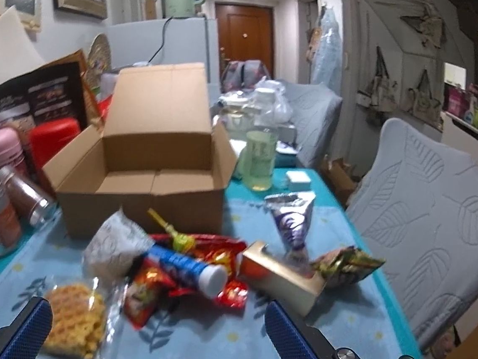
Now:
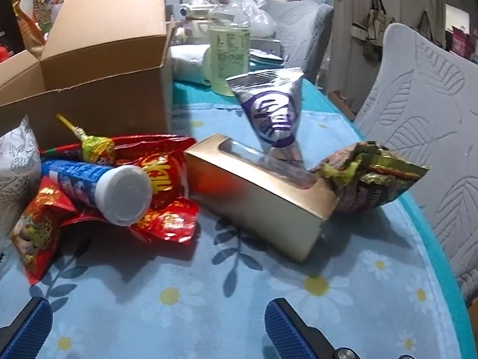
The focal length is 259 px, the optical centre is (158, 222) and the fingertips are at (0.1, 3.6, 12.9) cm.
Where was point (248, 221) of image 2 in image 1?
[274, 294]
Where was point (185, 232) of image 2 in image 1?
[240, 300]
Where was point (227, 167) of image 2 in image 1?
[266, 265]
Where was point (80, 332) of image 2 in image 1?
[181, 358]
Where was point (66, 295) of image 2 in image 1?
[168, 337]
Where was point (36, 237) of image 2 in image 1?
[146, 299]
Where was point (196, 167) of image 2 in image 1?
[247, 262]
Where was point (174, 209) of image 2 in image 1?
[233, 286]
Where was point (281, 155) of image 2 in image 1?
[295, 254]
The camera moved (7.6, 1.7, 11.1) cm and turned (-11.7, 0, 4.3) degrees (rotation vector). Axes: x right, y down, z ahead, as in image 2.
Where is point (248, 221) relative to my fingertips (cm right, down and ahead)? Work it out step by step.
Match in image 1: (274, 294)
Lens distortion: too large to triangulate
Depth ~ 16.1 cm
Right of the camera ~ 5.8 cm
Down from the camera ~ 0.0 cm
From the fingertips = (right, down, depth) - fingertips = (5.8, 0.0, 16.1) - (0.1, 3.6, 12.9) = (5.7, -3.6, 3.2) cm
Between the fingers? no
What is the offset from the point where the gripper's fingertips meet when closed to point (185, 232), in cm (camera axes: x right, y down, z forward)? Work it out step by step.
Match in image 1: (240, 300)
Lens distortion: too large to triangulate
Depth ~ 15.8 cm
Right of the camera = (x - centre x) * depth / focal length = (185 - 158) * 15.8 / 259 = 1.6 cm
Down from the camera = (y - centre y) * depth / focal length = (232 - 222) * 15.8 / 259 = 0.6 cm
From the fingertips = (right, down, depth) - fingertips = (1.6, 0.6, 15.8) - (0.1, 3.6, 12.9) = (1.5, -3.0, 2.9) cm
Between the fingers? no
